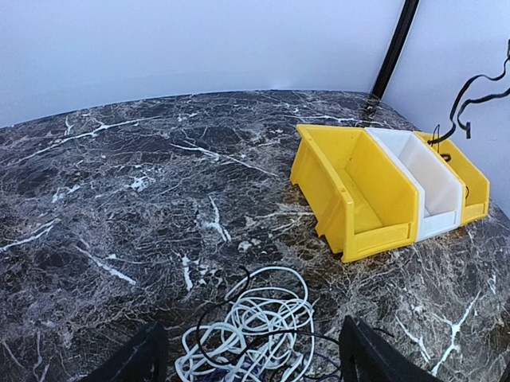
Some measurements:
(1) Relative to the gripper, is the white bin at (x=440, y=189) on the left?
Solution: no
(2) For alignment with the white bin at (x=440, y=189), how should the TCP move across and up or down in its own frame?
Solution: 30.0 centimeters to the right and 5.5 centimeters down
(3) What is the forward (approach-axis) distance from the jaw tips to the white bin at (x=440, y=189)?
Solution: 27.1 centimeters
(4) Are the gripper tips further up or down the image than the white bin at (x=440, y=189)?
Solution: down
